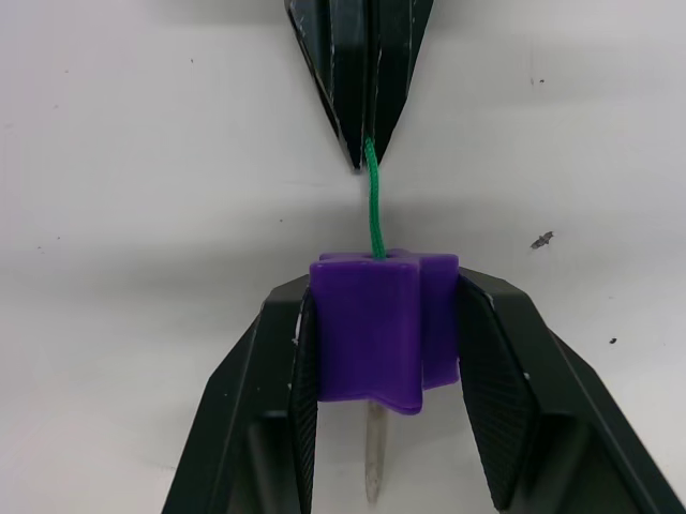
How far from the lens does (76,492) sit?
3.75 inches

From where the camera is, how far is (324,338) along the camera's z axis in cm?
8.4

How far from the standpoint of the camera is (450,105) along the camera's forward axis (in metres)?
0.110

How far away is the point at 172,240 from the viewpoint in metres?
0.102

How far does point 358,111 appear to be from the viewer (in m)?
0.099

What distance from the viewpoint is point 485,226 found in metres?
0.111

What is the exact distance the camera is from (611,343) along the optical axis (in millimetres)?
114

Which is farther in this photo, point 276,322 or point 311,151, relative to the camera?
point 311,151

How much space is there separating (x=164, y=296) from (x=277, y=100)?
0.056 m

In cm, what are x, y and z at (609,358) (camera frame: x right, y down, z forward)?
(7.2, 2.9, 11.3)

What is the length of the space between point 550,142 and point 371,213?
56 millimetres

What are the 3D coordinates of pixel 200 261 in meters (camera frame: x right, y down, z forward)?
(-0.035, 0.002, 0.102)

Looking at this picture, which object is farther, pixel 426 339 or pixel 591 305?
pixel 591 305

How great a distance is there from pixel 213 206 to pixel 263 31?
46mm

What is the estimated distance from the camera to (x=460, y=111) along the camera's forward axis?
0.363 feet

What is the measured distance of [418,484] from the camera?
9.6cm

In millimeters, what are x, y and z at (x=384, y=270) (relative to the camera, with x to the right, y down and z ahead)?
(8, 3, 81)

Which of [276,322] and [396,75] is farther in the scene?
[396,75]

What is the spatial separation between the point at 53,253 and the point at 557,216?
0.129 m

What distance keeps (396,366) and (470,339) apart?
0.051ft
